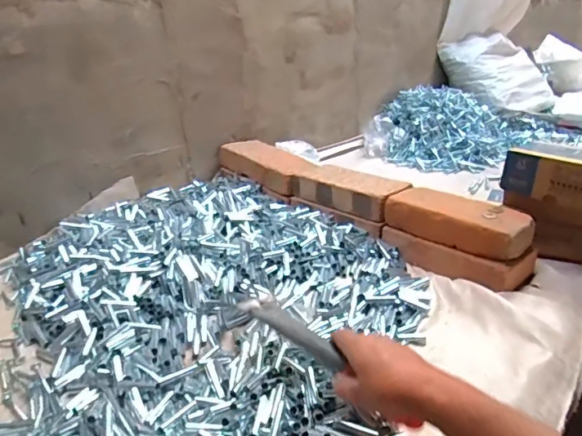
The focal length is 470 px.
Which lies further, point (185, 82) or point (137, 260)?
point (185, 82)

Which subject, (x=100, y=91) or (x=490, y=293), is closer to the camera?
(x=490, y=293)

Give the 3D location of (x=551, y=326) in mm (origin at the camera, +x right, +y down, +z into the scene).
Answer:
(351, 146, 599)

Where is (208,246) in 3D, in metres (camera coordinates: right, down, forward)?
(-0.137, 0.048, 0.799)

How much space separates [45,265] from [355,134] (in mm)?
983

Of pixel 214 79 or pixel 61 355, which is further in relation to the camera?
pixel 214 79

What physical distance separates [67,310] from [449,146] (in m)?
1.081

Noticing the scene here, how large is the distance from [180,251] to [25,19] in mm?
464

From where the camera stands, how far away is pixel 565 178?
71.2 centimetres

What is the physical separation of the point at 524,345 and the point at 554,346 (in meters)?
0.037

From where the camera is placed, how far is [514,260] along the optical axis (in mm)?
698

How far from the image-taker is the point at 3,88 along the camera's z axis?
81.9cm

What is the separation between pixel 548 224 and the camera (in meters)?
0.763

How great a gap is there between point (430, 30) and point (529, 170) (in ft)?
3.540

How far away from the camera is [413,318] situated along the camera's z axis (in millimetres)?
635

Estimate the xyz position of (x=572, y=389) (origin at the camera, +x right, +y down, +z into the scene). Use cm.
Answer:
(32.8, 20.1, 51.6)

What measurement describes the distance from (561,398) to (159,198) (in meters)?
0.815

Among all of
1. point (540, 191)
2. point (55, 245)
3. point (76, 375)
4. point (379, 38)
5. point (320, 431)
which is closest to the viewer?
point (320, 431)

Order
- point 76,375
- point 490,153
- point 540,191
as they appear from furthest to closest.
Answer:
point 490,153
point 540,191
point 76,375

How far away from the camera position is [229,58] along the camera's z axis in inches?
42.17

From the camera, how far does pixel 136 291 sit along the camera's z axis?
70.2cm

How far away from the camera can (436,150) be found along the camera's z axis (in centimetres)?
135.4

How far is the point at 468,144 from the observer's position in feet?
4.365
